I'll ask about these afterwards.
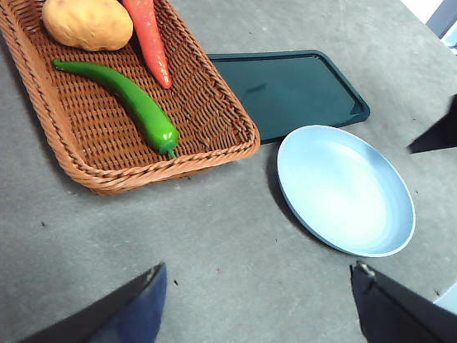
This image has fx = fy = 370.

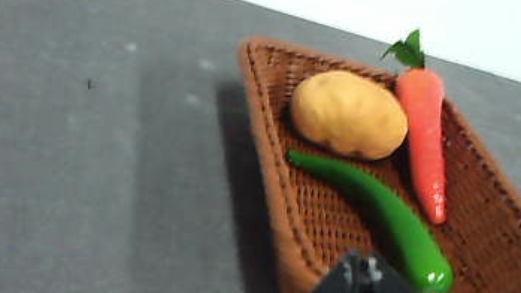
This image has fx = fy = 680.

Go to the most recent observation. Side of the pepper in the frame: right.
